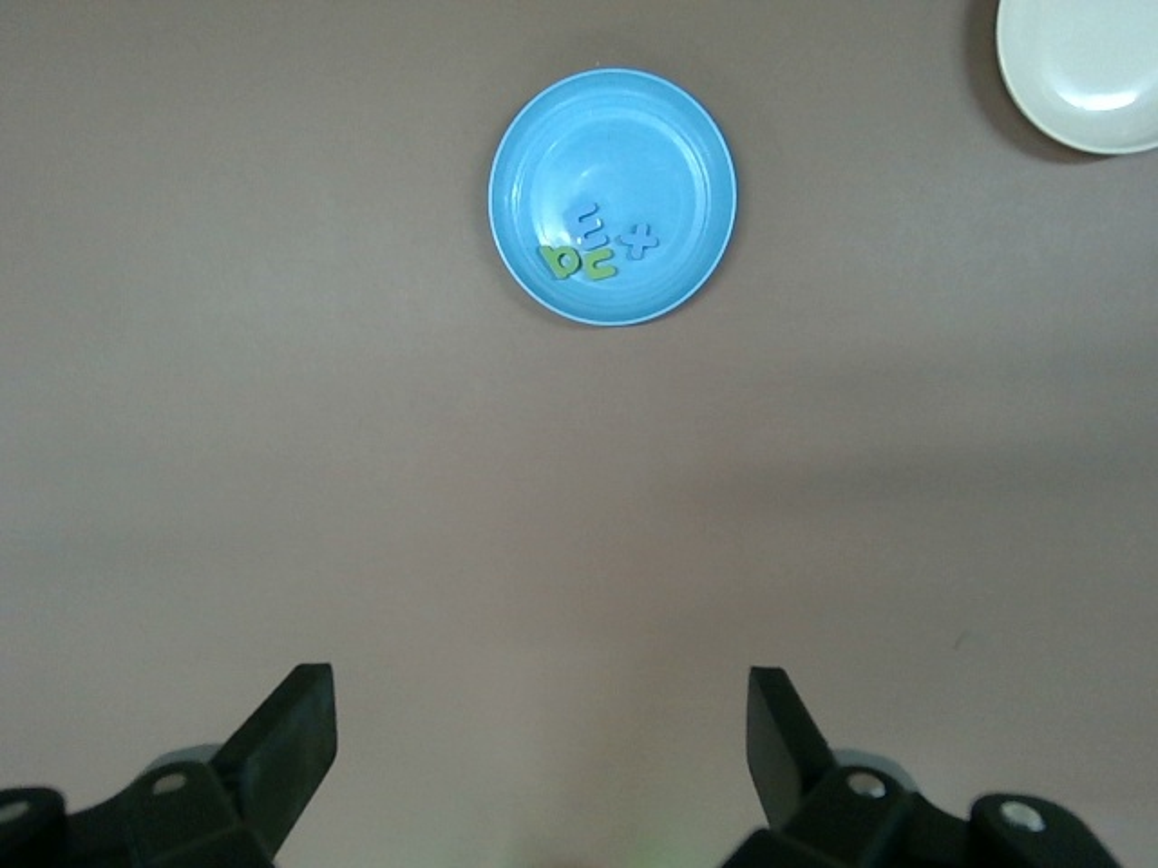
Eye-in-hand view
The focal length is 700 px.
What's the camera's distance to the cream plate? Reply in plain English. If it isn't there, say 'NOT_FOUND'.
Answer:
In this image, the depth of the cream plate is roughly 550 mm.
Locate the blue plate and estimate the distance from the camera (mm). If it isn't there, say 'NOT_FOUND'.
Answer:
x=614, y=136, 572 mm
